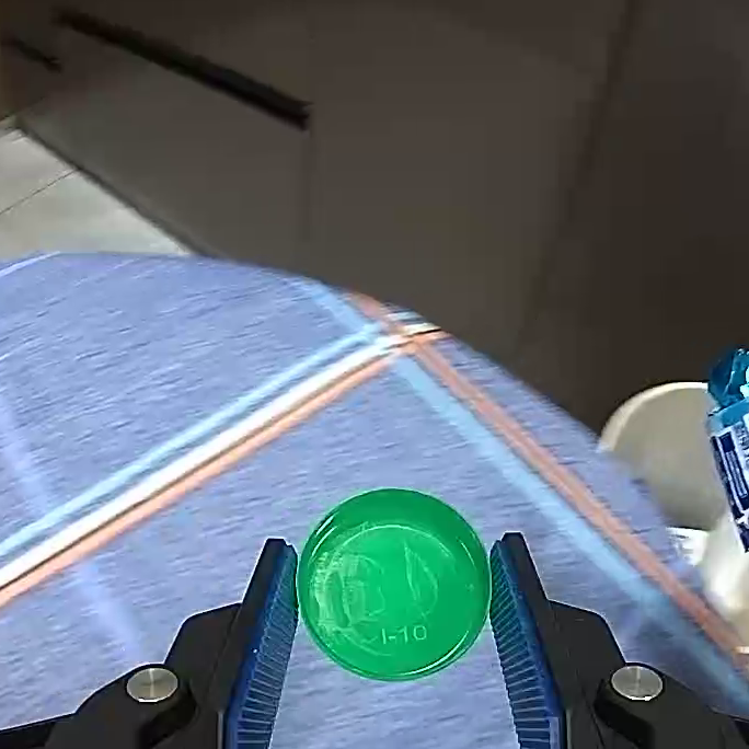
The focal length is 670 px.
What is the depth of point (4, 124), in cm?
134.0
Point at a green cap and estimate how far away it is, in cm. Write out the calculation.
Pixel: (391, 574)
Opposite edges: (393, 488), (393, 679)
Size in the image = 679 − 488 = 191 px
Real size ≈ 3.5 cm
Depth = focal length × real size / size in the image = 670 × 3.5 / 191 = 12.3 cm
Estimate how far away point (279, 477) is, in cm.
24.6
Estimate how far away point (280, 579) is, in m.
0.107
